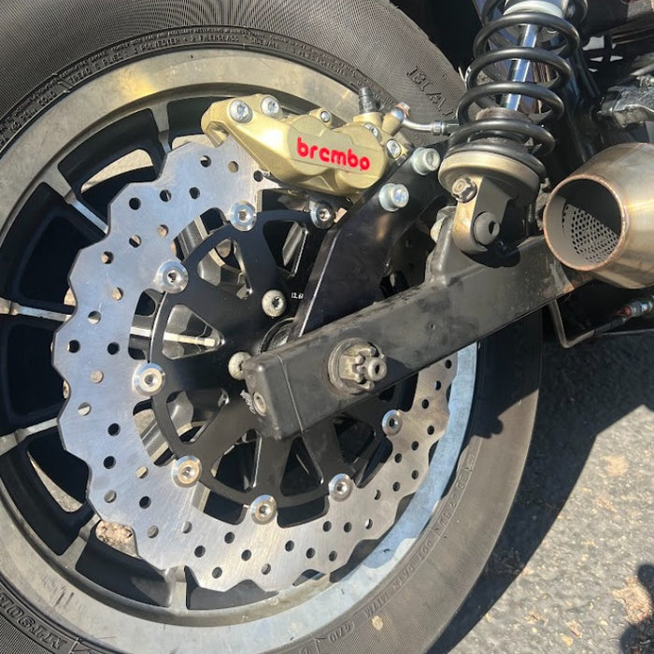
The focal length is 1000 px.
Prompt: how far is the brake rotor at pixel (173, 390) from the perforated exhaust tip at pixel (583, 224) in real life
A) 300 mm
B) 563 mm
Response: A)

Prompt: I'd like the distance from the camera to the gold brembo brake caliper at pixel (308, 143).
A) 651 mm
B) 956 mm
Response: A)

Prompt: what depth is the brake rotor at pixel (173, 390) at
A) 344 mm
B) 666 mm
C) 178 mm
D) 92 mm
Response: B)

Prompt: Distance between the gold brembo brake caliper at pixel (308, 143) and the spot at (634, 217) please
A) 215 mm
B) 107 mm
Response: A)

